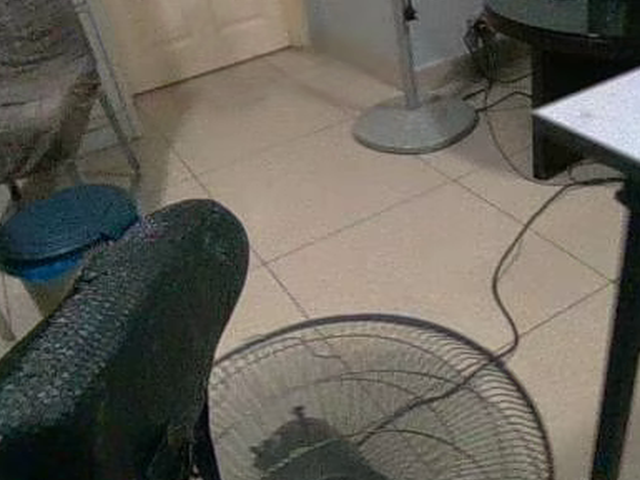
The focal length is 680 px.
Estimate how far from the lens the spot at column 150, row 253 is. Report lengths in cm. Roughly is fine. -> 8
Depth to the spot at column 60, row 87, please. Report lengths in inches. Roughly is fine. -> 59
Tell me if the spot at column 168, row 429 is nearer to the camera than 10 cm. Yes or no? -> Yes.
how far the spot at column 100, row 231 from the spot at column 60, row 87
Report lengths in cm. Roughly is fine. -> 48
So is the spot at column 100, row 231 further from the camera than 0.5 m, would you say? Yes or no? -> Yes.
